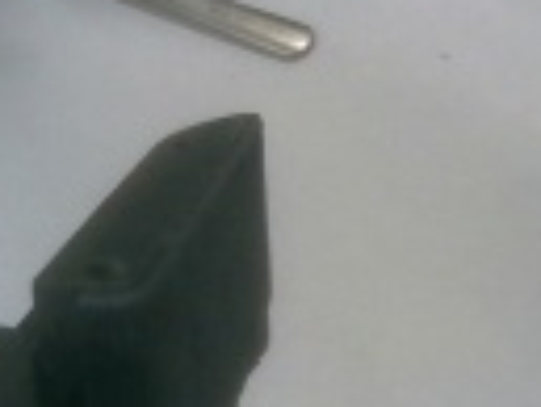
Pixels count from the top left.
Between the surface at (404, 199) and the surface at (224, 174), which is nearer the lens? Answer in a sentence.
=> For the surface at (224, 174) versus the surface at (404, 199), closer to the camera is the surface at (224, 174).
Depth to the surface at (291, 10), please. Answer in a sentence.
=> Judging by eye, the surface at (291, 10) is 29.1 centimetres from the camera.
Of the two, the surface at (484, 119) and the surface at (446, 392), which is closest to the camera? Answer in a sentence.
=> The nearer to the camera, of the surface at (484, 119) and the surface at (446, 392), is the surface at (446, 392).
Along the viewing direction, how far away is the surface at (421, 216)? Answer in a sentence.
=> From where the picture was taken, the surface at (421, 216) is about 24.0 centimetres away.
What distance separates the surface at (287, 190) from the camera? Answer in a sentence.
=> The range from the camera to the surface at (287, 190) is 25.8 centimetres.
